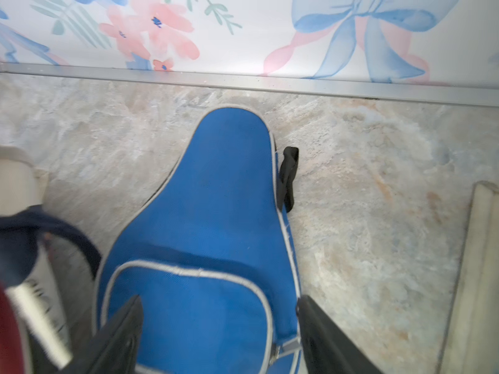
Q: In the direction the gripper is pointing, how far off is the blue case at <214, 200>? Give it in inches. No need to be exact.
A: 4 inches
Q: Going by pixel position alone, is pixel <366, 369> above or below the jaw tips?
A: below
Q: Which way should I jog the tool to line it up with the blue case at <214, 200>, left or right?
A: left
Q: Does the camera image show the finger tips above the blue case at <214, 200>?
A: no
